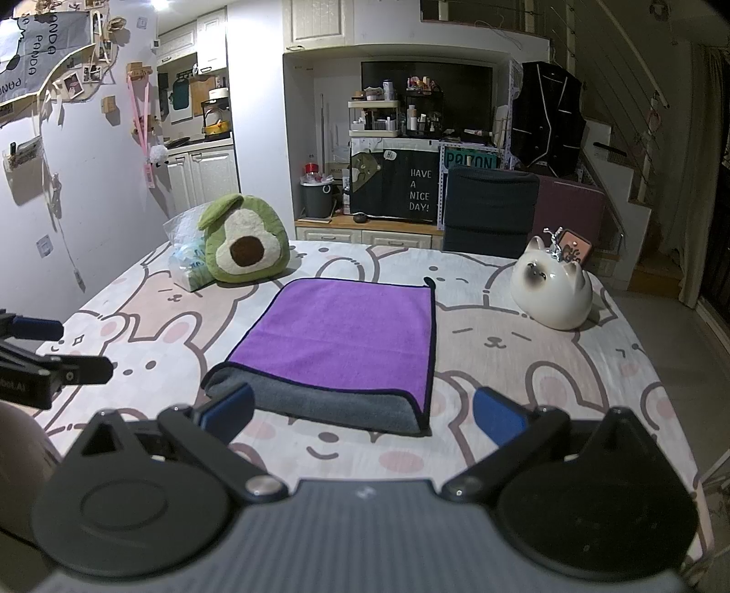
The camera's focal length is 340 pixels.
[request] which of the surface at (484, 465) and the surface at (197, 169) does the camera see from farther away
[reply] the surface at (197, 169)
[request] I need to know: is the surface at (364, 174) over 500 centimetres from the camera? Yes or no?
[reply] no
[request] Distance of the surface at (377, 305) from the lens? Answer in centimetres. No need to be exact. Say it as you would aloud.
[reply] sixty centimetres
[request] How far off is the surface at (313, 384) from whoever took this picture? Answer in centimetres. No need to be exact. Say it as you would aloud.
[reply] forty-four centimetres
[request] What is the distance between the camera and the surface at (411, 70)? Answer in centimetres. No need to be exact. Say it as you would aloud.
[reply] one hundred ninety-eight centimetres
